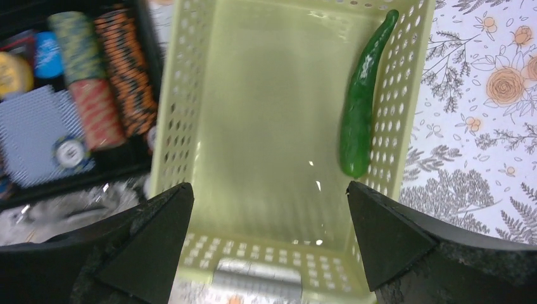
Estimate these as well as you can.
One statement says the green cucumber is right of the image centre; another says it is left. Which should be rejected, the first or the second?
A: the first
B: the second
B: the second
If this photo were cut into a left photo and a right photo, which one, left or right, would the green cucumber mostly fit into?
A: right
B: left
A: right
